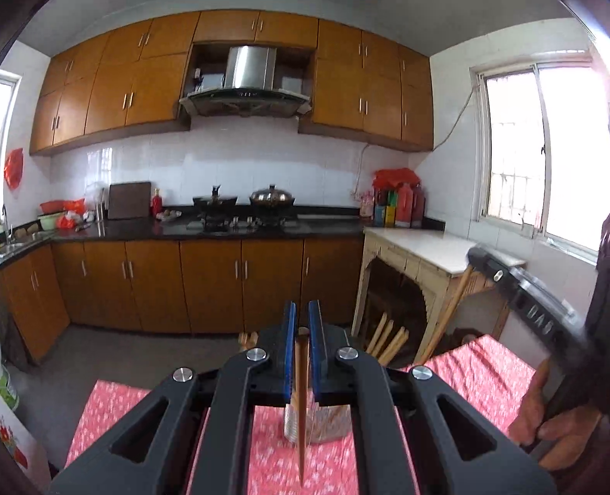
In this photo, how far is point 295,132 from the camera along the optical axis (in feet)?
5.86

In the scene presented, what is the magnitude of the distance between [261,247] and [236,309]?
0.45 m

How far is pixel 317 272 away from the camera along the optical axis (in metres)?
1.53

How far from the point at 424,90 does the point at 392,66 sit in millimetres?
377

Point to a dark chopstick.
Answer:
[302, 414]

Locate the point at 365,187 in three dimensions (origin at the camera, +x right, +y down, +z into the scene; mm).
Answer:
(551, -544, 2068)

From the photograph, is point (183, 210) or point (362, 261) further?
point (183, 210)

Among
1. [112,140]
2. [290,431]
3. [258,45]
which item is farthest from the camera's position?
[112,140]

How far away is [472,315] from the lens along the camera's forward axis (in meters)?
1.40

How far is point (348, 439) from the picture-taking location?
1.115 ft

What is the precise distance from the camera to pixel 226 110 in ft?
4.85

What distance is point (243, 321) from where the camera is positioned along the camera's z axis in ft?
4.93

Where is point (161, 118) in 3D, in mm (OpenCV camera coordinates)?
(-922, -838, 1168)

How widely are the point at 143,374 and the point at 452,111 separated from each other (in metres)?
2.87

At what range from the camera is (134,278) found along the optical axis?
3.995 ft

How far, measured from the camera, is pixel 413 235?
1.38 m

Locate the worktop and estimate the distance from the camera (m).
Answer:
(477, 367), 0.498 m

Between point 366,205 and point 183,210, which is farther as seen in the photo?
point 366,205

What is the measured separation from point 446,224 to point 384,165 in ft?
2.61
